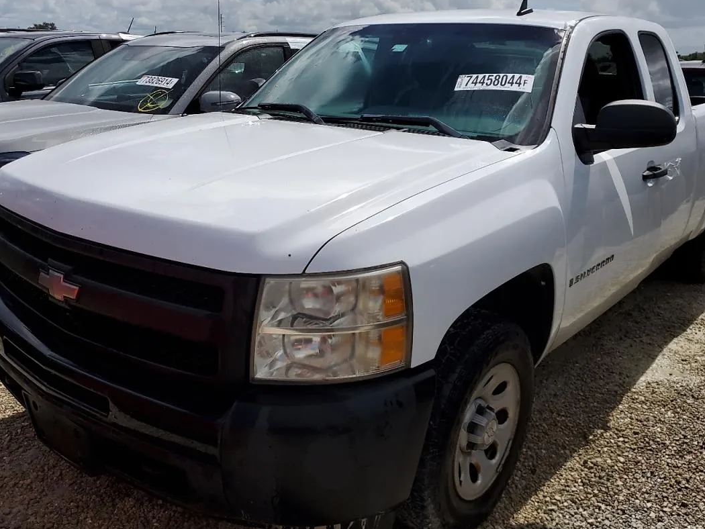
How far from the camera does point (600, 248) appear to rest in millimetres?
3053

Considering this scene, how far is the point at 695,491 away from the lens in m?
2.91

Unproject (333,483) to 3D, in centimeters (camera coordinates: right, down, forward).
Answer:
(-5, 57, 195)

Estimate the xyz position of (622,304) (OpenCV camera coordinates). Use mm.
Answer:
(1866, 276, 5060)

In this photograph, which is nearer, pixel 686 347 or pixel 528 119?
pixel 528 119

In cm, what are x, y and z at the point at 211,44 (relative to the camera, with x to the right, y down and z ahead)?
(-111, -174, 585)

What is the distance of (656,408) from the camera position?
11.8 ft

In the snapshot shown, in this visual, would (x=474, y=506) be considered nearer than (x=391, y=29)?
Yes

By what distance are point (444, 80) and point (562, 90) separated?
51cm

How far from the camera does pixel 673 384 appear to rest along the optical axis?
12.7 ft

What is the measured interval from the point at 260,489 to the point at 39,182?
1.29 meters

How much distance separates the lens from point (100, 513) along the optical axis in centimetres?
272

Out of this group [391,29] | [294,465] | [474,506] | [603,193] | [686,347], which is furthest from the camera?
[686,347]

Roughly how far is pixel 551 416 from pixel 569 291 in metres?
0.89

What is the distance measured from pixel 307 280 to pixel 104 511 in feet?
4.68

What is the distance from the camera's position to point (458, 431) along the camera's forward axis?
2.26 m

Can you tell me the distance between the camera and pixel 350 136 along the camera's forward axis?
289 cm

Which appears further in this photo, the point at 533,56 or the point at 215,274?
the point at 533,56

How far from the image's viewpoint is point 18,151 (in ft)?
14.2

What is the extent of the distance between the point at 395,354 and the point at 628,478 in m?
1.56

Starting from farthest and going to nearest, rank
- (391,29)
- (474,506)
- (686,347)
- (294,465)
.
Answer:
(686,347) → (391,29) → (474,506) → (294,465)

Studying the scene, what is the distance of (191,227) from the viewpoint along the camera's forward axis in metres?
1.99

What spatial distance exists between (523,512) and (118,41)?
7.10 meters
